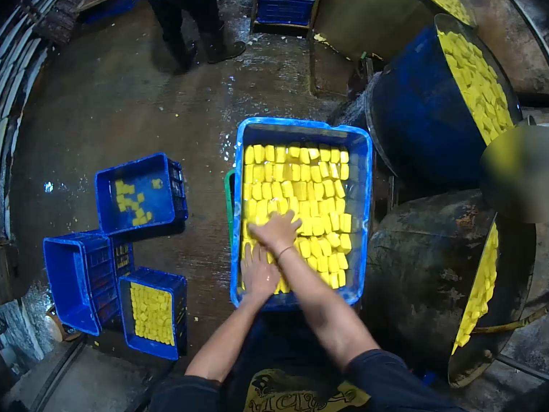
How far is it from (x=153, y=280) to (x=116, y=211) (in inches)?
18.26

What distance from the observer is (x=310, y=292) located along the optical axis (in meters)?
0.36

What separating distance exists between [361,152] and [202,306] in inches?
49.71

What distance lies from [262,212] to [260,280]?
0.20 m

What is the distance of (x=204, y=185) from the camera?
128.6 centimetres

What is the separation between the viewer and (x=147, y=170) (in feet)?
3.72

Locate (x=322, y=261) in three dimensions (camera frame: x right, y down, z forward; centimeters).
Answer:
(13.8, 16.2, 62.5)

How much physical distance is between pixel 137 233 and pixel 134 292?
37.0 centimetres

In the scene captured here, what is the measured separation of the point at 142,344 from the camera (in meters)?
1.00

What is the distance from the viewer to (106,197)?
1.05 meters

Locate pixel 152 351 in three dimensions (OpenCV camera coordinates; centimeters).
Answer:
(-74.4, 86.4, 97.6)

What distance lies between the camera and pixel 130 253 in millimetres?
1188

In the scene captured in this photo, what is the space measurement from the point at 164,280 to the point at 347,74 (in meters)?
1.70

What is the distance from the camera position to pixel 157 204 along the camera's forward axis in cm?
114.6

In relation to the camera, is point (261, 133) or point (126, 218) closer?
point (261, 133)

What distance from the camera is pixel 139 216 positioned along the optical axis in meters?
1.14

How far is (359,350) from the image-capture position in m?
0.26

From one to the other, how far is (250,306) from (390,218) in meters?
0.55

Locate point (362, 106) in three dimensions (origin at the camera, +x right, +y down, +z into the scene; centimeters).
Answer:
(34.6, -40.0, 77.6)
